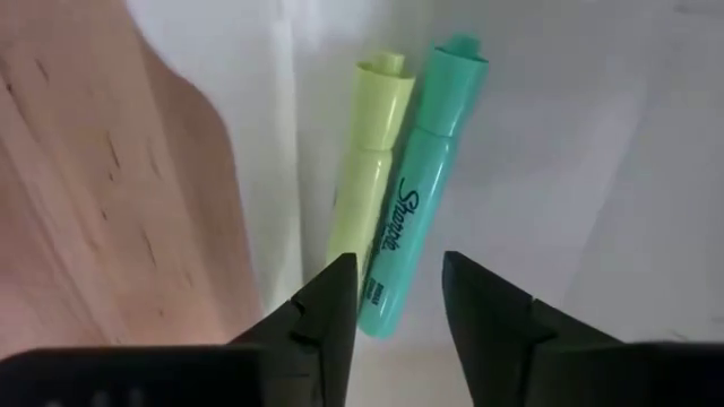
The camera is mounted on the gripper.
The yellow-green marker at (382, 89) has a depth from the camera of 108 mm.
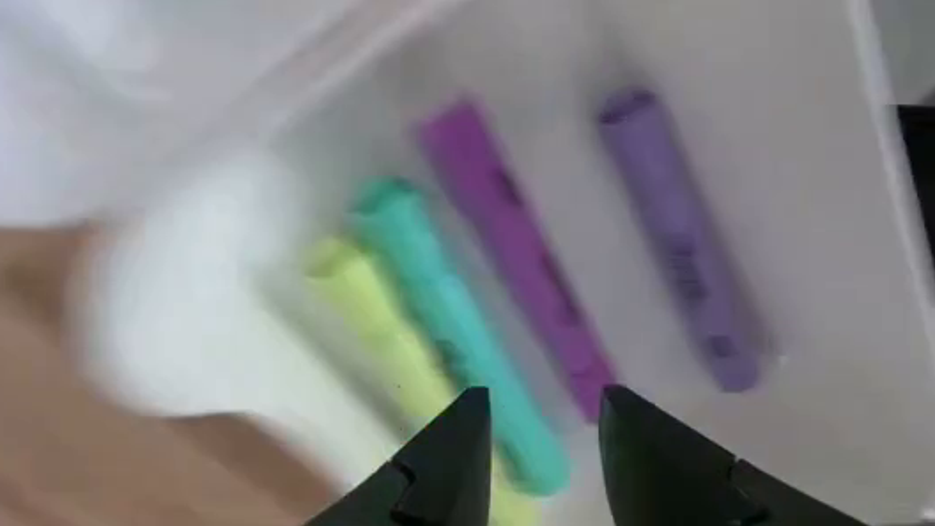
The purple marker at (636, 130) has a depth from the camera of 164 mm.
